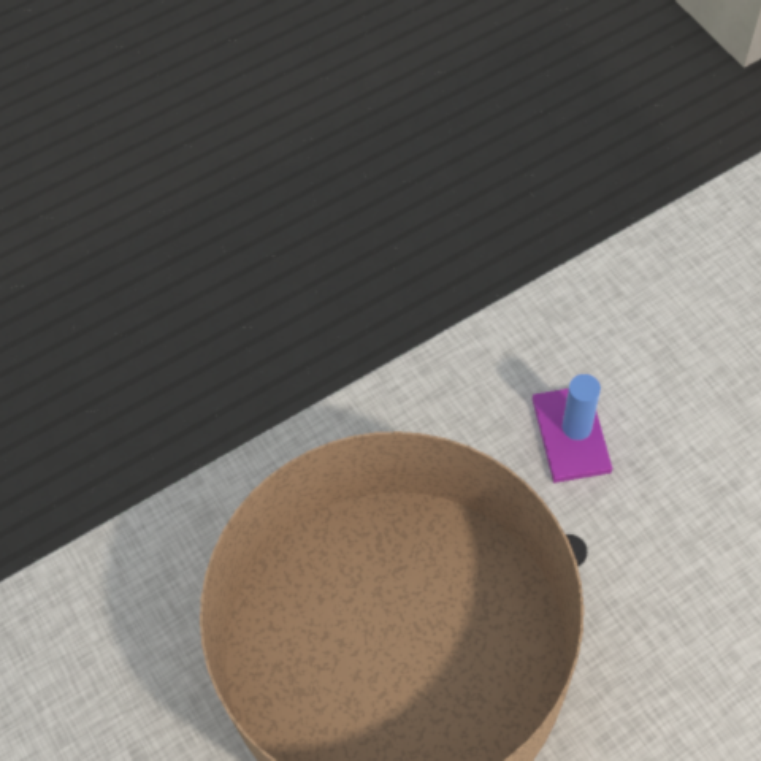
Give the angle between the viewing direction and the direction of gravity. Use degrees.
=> 29°.
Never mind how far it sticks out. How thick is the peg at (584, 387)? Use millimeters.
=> 21mm.
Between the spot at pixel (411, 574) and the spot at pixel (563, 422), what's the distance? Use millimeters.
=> 155mm.
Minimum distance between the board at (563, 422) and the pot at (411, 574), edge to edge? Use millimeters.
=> 51mm.
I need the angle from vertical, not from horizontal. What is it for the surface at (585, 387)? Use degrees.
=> 90°.
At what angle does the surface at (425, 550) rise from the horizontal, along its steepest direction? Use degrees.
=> 0°.
